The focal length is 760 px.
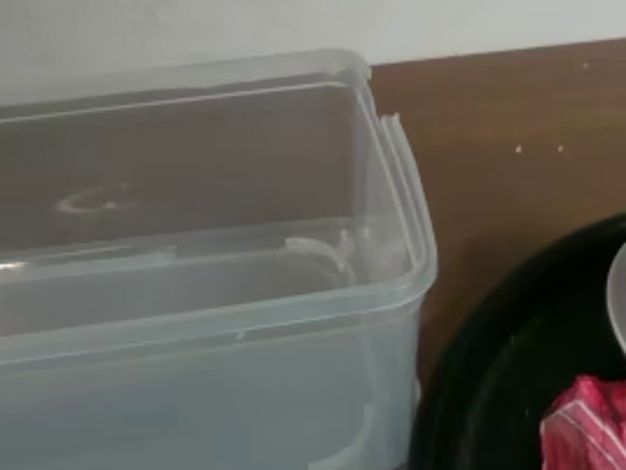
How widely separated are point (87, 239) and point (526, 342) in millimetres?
239

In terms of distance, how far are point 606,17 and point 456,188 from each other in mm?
273

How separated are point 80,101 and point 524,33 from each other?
0.397 meters

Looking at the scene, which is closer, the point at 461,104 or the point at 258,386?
the point at 258,386

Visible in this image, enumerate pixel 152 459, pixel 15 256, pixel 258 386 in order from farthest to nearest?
pixel 15 256 → pixel 152 459 → pixel 258 386

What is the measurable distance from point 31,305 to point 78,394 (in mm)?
173

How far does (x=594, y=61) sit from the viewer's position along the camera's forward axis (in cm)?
59.0

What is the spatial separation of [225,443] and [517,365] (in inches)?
5.25

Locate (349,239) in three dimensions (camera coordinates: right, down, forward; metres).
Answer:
(0.020, 0.002, 0.410)

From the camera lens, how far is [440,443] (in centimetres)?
28.6

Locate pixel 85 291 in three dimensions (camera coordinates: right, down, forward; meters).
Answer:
(-0.118, 0.028, 0.400)

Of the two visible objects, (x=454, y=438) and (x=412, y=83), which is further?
(x=412, y=83)

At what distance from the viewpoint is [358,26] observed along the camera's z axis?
1.994 ft

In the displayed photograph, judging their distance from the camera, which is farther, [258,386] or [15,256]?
[15,256]

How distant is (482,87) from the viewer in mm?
572

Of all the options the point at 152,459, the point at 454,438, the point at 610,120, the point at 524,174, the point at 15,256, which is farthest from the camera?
the point at 610,120

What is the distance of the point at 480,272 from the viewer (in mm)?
386

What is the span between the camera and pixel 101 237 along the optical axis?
0.422 m

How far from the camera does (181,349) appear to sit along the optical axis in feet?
0.735

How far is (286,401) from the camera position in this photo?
25.2 centimetres

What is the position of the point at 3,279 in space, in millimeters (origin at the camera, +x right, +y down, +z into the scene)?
(-167, 23, 414)

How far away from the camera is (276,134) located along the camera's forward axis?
38.6 cm

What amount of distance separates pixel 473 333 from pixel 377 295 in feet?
0.384
